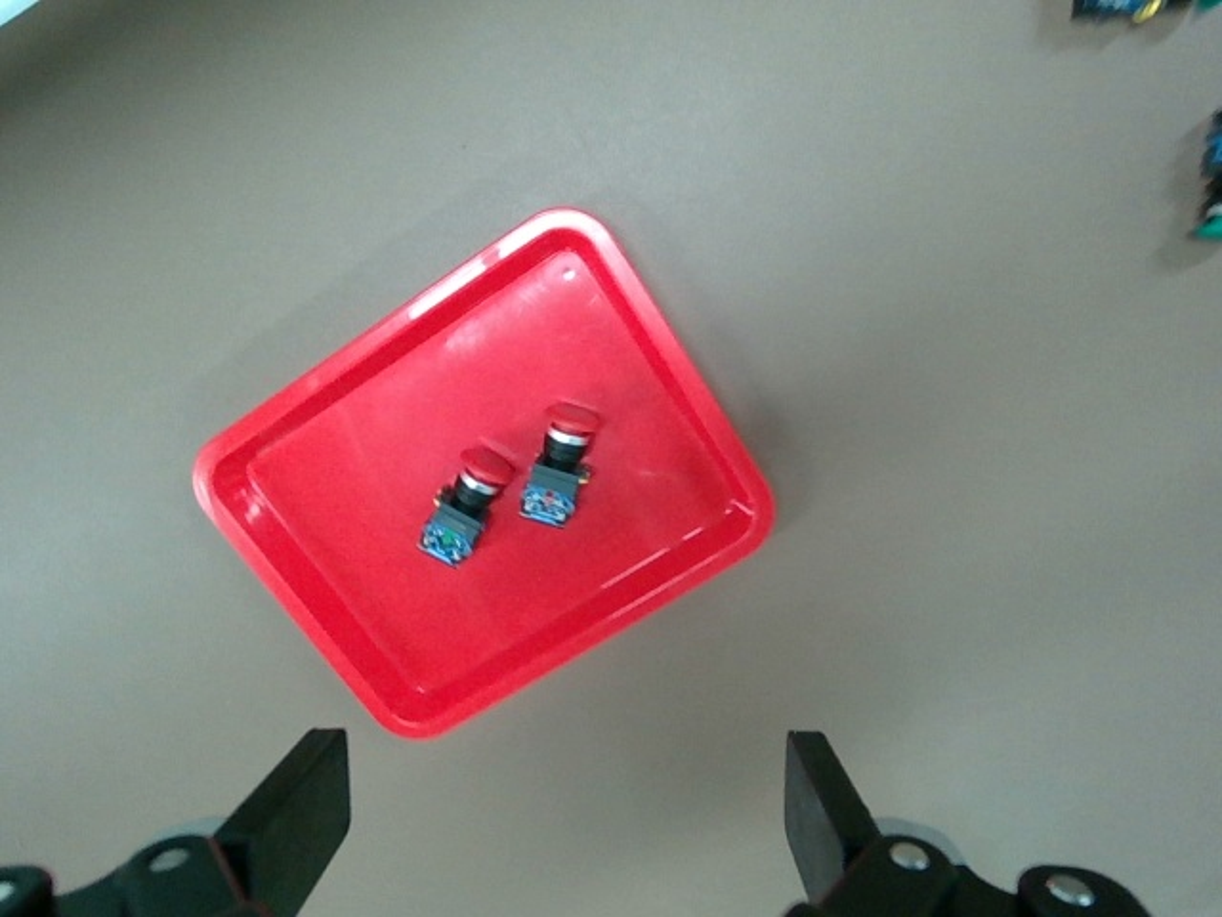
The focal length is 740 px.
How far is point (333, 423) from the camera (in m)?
0.515
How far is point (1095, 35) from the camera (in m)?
0.452
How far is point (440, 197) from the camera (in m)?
0.477
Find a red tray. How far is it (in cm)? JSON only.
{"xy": [319, 486], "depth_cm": 52.5}
